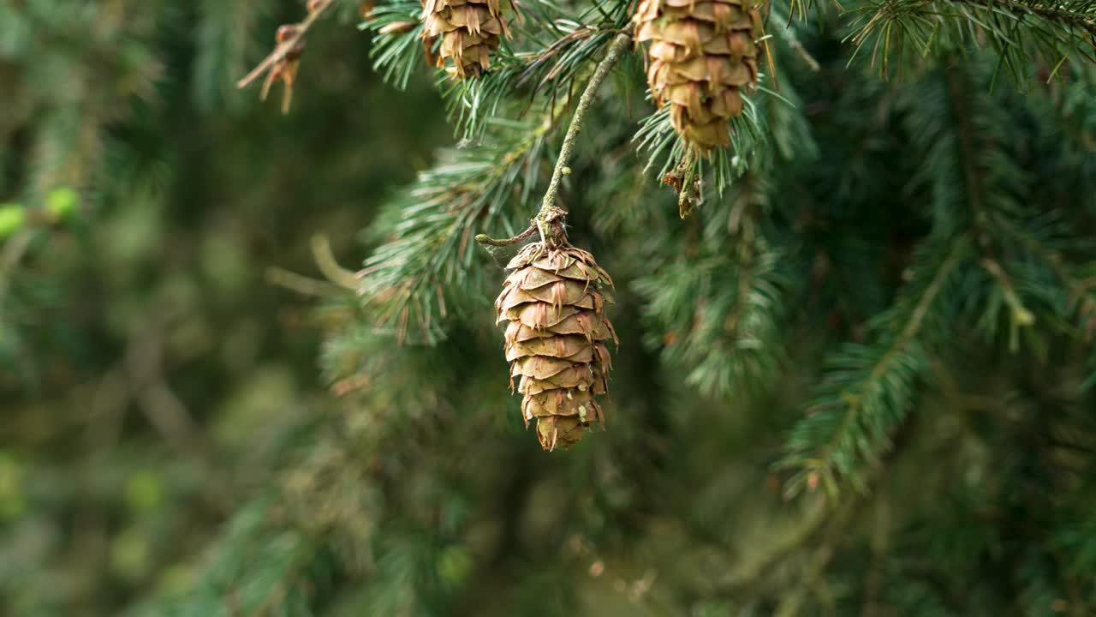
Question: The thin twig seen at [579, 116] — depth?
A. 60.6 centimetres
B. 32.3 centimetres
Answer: B

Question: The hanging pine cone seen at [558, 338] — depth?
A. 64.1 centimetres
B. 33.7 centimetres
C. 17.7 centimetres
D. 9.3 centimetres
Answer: B

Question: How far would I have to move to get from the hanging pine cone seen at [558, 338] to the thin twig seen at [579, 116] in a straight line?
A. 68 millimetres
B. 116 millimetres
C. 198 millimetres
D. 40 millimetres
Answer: A

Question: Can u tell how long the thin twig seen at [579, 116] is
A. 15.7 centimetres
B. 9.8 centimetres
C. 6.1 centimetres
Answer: C

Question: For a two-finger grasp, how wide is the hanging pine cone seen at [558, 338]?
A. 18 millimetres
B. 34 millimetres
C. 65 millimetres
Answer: B

